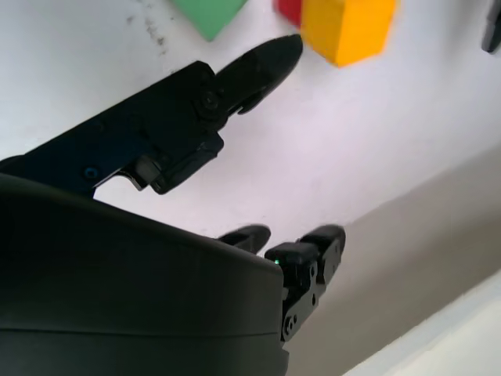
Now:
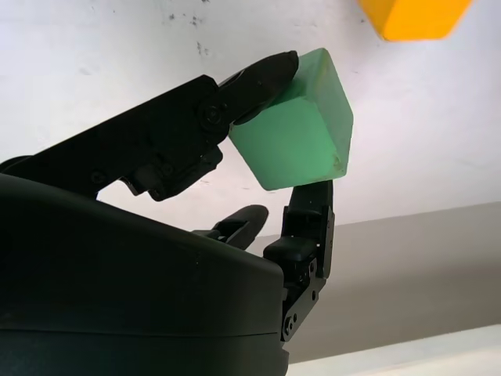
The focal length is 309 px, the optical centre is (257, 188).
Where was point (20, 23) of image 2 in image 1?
[17, 133]
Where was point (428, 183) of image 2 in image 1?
[397, 169]
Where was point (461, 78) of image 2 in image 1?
[396, 75]
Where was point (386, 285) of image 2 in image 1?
[392, 273]
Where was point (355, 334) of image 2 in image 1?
[381, 329]
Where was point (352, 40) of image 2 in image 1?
[303, 69]
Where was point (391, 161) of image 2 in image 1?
[361, 159]
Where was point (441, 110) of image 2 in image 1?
[389, 104]
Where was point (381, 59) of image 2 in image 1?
[330, 78]
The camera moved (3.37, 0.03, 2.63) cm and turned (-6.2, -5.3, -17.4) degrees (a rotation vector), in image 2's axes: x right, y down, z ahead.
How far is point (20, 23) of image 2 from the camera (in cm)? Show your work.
Same point in image 1: (17, 133)
Lens distortion: small
Without the rotation = (17, 133) rotated by (6.2, 5.3, 17.4) degrees = (83, 39)
Disparity in x = 83 - 20 = 63 px
Pixels from centre = 83 - 257 = -174 px
Depth = (focal length × move right - pixels from centre × move ahead) / disparity = (309 × 3.37 - (-174) × 2.63) / 63 = (1041.33 - (-457.62)) / 63 = 1498.95 / 63 = 23.8 cm
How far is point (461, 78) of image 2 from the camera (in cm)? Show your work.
Same point in image 1: (396, 75)
Lens distortion: small
Without the rotation = (396, 75) rotated by (6.2, 5.3, 17.4) degrees = (474, 85)
Disparity in x = 474 - 461 = 13 px
Pixels from centre = 474 - 257 = 217 px
Depth = (focal length × move right - pixels from centre × move ahead) / disparity = (309 × 3.37 - 217 × 2.63) / 13 = (1041.33 - 570.71) / 13 = 470.62 / 13 = 36.2 cm
